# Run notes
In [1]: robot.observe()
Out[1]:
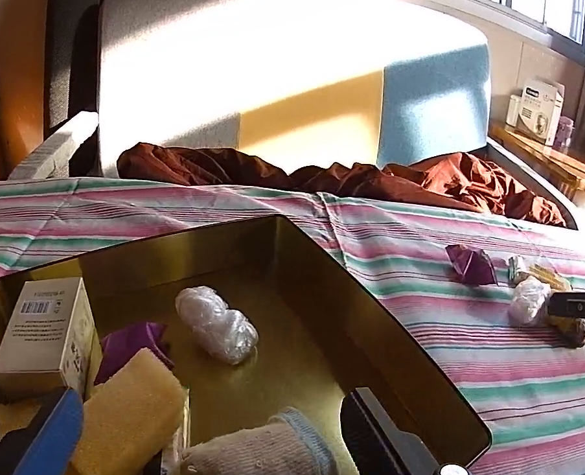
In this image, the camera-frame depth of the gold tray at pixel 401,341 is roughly 268 millimetres.
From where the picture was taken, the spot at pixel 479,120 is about 1090 millimetres away.
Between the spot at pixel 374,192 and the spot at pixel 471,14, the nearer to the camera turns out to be the spot at pixel 374,192.
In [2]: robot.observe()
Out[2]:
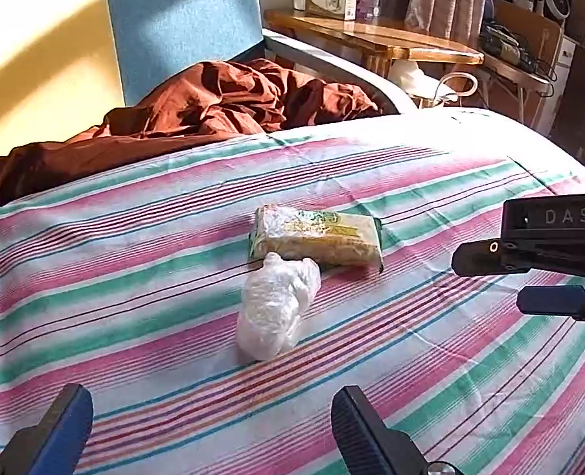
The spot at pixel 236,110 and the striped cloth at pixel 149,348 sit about 452 millimetres from each other.
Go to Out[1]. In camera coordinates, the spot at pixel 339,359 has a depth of 304 millimetres.
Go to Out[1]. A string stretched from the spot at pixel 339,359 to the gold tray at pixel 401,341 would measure 59 millimetres.
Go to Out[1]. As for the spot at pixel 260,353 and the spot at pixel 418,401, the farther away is the spot at pixel 260,353.
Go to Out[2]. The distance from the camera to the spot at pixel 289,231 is 298 millimetres.
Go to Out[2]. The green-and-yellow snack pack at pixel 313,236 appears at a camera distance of 297 millimetres.
